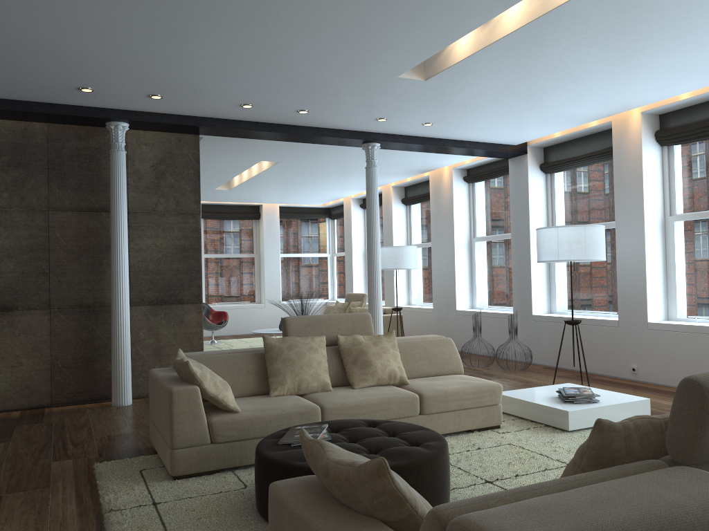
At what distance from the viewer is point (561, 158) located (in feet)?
27.0

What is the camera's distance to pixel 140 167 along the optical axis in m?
6.66

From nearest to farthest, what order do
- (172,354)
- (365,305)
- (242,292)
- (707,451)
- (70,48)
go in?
(707,451) → (70,48) → (172,354) → (365,305) → (242,292)

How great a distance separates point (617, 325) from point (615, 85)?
110 inches

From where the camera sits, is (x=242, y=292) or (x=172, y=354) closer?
(x=172, y=354)

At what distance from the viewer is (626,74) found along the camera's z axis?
546 cm

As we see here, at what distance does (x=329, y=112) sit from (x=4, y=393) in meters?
4.32

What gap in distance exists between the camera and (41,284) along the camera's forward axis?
6.21 meters

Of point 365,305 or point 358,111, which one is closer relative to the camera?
point 358,111

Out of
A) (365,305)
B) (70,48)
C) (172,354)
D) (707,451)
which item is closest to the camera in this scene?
(707,451)

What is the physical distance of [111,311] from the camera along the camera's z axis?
20.5 ft

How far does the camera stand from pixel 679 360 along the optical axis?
6.42 m

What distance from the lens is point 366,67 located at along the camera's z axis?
5118 mm

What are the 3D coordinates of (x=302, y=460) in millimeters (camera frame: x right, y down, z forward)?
(-252, 957, 3003)

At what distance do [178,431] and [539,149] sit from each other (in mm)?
6561

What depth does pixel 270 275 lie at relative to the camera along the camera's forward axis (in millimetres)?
14309

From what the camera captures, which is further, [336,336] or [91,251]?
[91,251]

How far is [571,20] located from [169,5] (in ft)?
8.88

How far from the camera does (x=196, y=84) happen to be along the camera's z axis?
17.8 ft

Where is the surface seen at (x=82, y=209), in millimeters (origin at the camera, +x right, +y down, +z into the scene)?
(-2837, -588, 6394)

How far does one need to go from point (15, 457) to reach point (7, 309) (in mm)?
2122

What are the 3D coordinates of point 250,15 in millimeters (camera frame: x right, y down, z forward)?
(-689, -1655, 4060)

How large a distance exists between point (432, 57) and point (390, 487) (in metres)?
4.53
